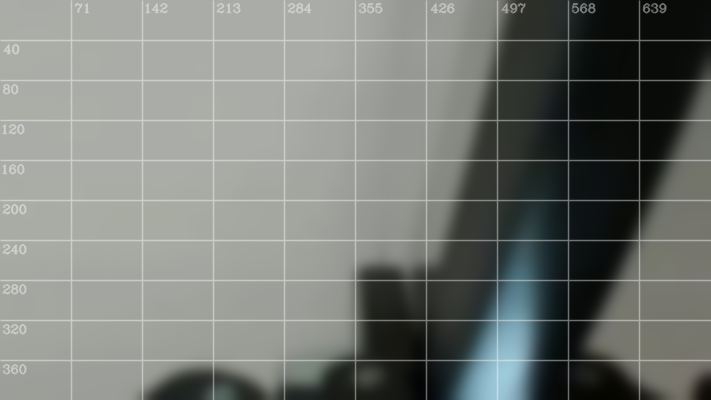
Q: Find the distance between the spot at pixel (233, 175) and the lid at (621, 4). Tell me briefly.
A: About 29.4 centimeters, straight-line.
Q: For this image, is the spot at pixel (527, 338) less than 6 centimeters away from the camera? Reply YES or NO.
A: NO.
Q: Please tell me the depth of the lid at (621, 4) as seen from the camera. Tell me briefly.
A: 8.6 centimeters or so.
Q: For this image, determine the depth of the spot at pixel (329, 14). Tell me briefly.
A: The depth is 39.1 centimeters.
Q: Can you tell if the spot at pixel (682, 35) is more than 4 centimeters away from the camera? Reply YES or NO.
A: YES.
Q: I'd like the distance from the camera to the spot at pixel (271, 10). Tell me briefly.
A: The spot at pixel (271, 10) sits about 39.0 centimeters away.
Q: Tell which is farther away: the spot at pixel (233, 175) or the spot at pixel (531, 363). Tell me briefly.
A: The spot at pixel (233, 175) is further.
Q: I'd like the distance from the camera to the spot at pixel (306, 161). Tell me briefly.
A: The depth is 37.4 centimeters.
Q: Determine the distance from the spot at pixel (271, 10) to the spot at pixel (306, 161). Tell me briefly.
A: Straight line: 6.2 centimeters.
